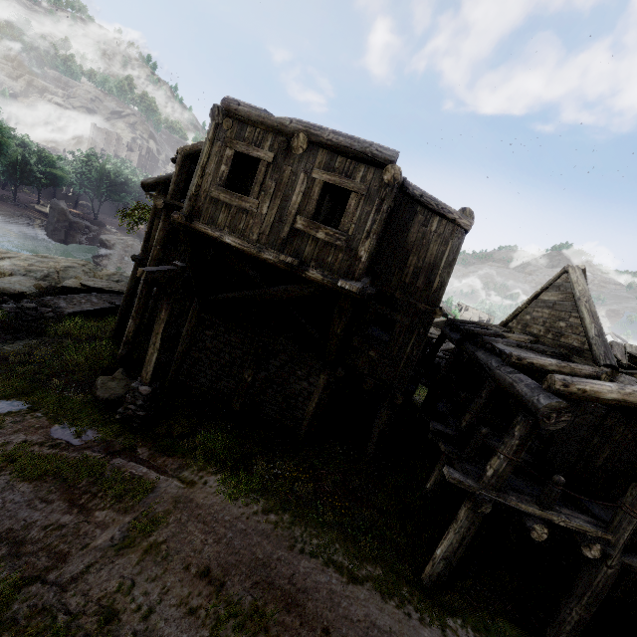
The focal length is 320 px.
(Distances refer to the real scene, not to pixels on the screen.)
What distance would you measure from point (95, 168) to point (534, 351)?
227 feet

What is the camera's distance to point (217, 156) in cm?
784

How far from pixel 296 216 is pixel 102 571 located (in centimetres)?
762

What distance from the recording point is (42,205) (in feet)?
162

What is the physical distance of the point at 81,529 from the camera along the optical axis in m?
5.74

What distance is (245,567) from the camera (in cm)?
595

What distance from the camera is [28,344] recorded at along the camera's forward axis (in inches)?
490

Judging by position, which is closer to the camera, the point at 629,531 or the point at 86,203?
the point at 629,531

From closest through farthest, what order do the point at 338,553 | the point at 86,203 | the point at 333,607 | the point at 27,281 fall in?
the point at 333,607
the point at 338,553
the point at 27,281
the point at 86,203

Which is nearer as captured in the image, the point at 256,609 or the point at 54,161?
the point at 256,609

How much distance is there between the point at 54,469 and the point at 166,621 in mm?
4020

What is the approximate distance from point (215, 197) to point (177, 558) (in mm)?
7641

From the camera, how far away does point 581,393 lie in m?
6.23

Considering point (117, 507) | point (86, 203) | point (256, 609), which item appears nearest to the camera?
point (256, 609)

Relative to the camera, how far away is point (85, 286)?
71.9 feet

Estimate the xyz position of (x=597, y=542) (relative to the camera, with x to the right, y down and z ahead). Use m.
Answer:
(5.25, 4.22, 5.98)

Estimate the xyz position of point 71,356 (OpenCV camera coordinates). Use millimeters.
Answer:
(-9009, 1396, 11602)

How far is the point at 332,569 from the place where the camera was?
6.40 m

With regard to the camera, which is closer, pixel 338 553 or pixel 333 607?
pixel 333 607

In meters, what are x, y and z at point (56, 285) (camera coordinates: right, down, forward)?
(-18.86, -2.40, 22.91)

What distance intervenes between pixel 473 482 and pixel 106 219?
3058 inches

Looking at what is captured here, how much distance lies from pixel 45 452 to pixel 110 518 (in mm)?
2442

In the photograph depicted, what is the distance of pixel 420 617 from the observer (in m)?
6.06
